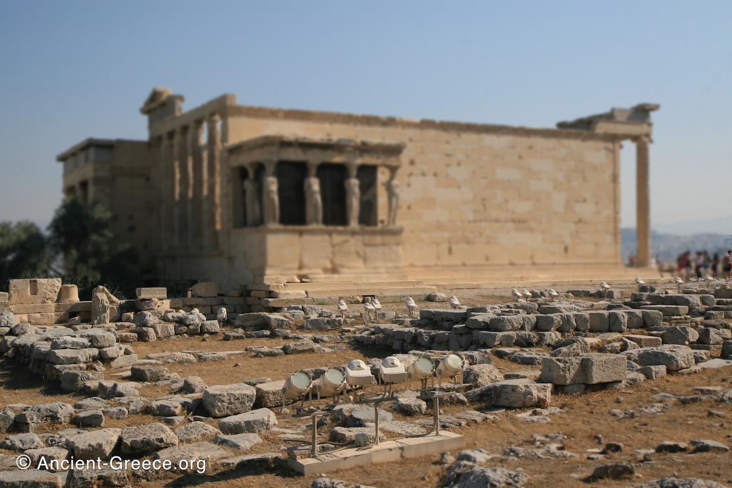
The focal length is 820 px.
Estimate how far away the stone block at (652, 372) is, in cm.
1046.9
